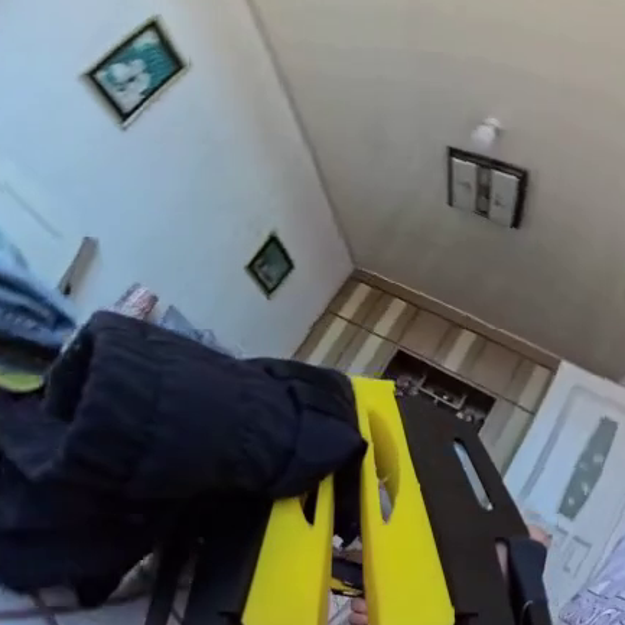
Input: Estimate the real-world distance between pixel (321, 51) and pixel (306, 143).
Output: Straight line: 1184mm.
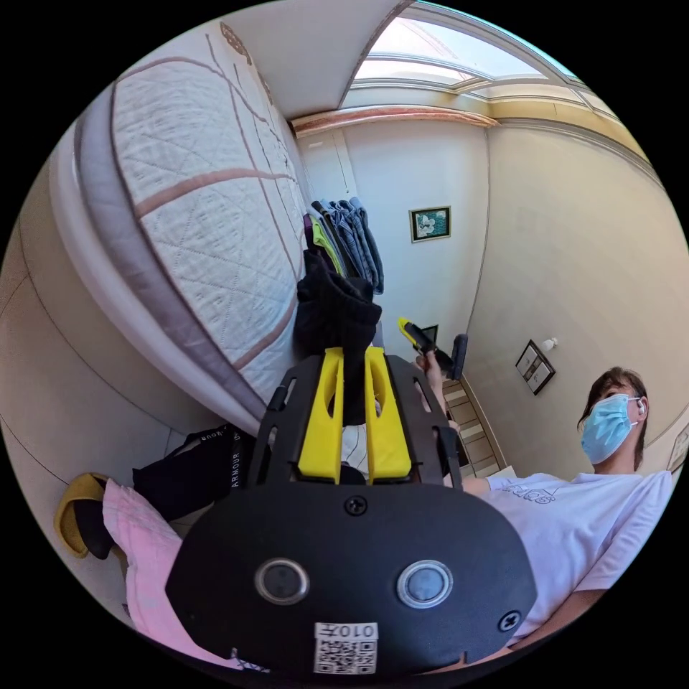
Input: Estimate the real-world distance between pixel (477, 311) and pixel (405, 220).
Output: Straight line: 2518mm.
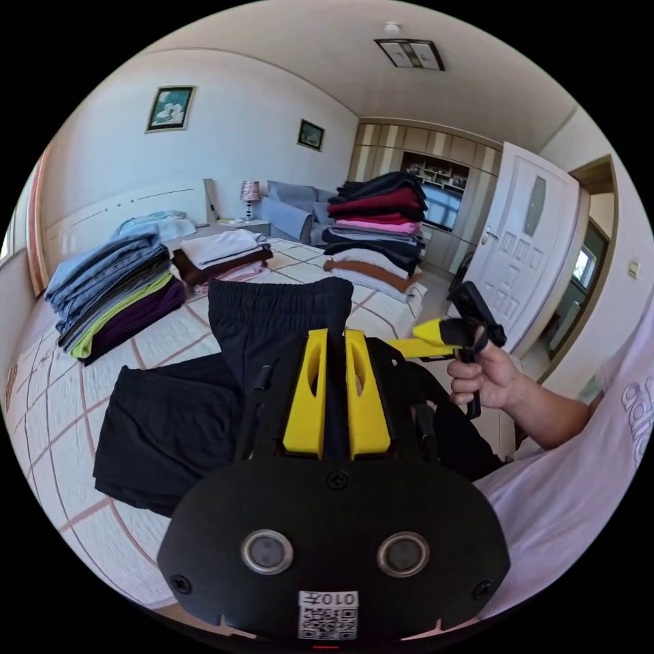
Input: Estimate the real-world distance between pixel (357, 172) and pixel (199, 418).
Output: Straight line: 5070mm.
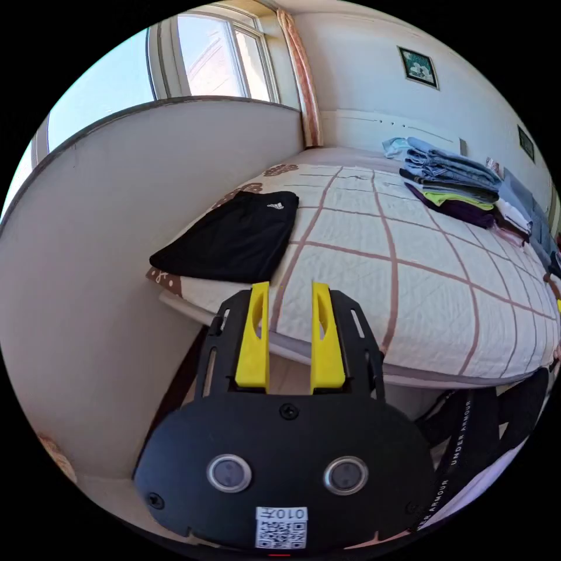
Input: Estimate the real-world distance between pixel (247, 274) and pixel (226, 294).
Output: Straight line: 65mm.
